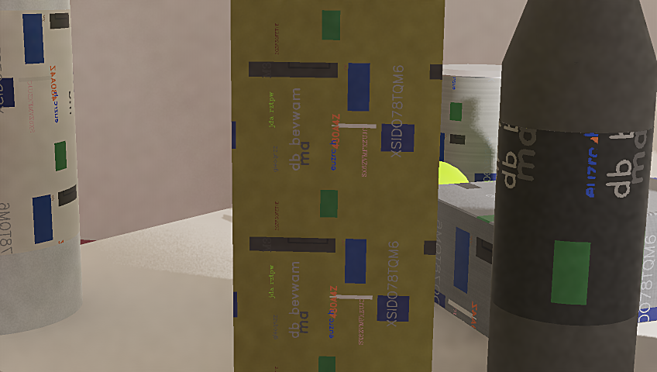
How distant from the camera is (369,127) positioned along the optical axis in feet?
0.99

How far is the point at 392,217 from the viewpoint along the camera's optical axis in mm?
306

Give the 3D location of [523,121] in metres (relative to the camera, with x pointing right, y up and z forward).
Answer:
(0.074, 0.025, 0.358)

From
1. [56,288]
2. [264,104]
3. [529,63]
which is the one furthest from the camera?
[56,288]

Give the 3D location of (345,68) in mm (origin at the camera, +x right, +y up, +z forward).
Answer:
(6, 37, 297)

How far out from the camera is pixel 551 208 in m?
0.35

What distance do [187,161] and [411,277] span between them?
147.77 inches

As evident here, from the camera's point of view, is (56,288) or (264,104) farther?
(56,288)

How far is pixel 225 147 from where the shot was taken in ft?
13.01

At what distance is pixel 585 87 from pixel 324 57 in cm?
10.6

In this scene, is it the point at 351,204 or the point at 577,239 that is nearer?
the point at 351,204

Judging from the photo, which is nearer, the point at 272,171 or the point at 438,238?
the point at 272,171

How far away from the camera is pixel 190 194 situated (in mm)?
4035

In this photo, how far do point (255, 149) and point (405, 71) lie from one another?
0.06 metres

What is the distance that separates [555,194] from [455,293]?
143 millimetres

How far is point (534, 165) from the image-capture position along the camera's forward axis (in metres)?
0.36

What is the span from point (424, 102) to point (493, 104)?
15.62 inches

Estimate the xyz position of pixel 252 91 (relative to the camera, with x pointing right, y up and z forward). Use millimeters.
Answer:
(-24, 30, 300)

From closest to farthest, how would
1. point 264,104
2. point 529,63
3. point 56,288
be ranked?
point 264,104, point 529,63, point 56,288

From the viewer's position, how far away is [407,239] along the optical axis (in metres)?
0.31

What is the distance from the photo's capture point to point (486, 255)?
1.486 feet

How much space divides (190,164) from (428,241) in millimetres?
3755

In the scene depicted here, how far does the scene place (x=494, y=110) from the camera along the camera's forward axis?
0.69 meters
